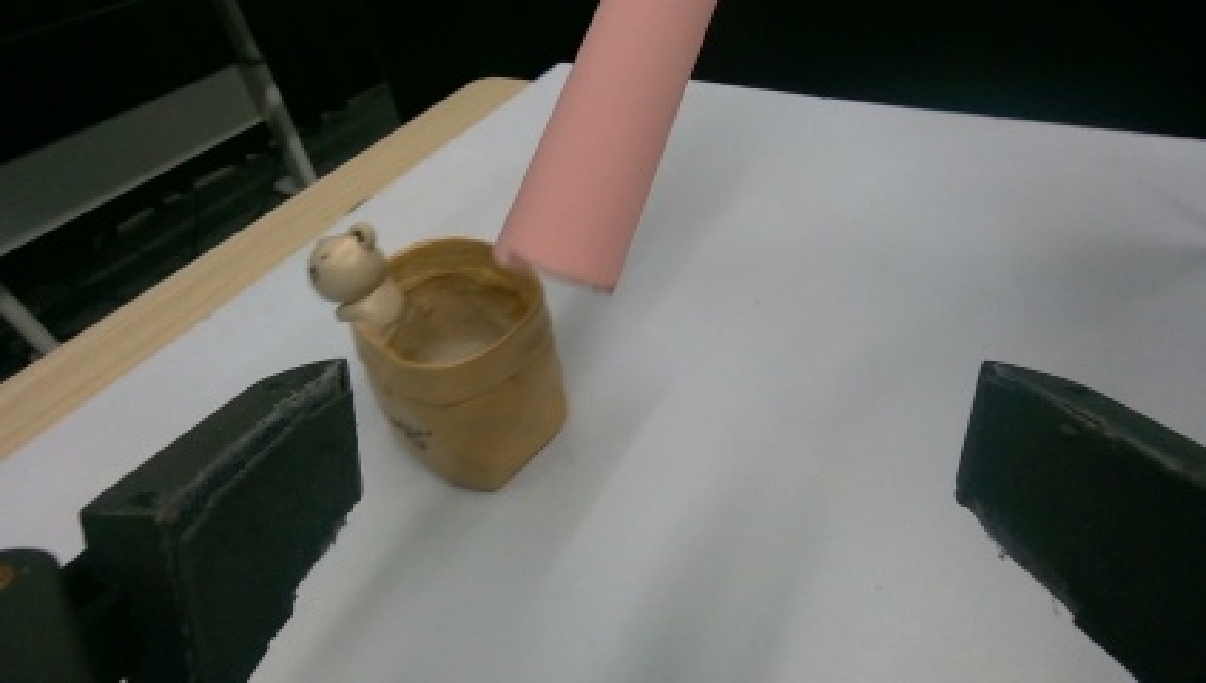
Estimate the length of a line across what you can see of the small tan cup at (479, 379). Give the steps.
Actual size ≈ 10.0 cm
Edge pixels: (407, 247), (525, 461)
Size in pixels = √((525 - 407)² + (461 - 247)²) = 244 px
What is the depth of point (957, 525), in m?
0.235
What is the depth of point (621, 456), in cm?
26.8
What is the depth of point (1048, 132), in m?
0.433
